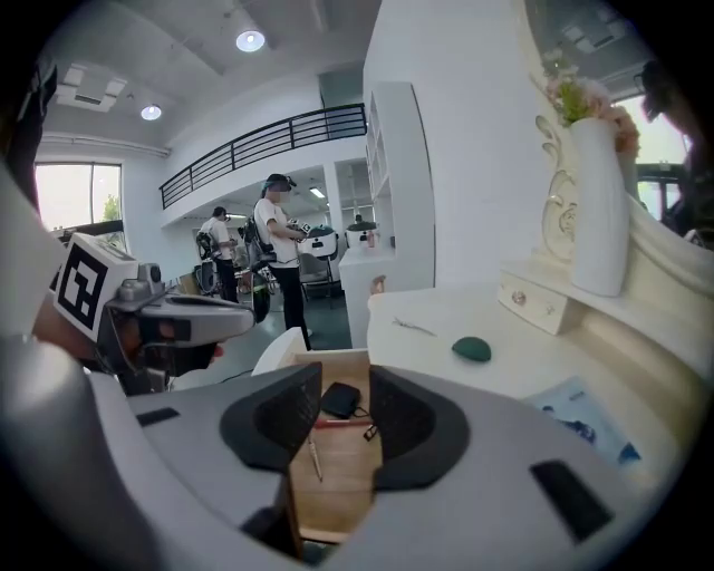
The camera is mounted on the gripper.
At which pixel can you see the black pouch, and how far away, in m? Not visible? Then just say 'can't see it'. (x=339, y=399), 0.289 m
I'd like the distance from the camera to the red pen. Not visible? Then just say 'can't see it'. 0.252 m
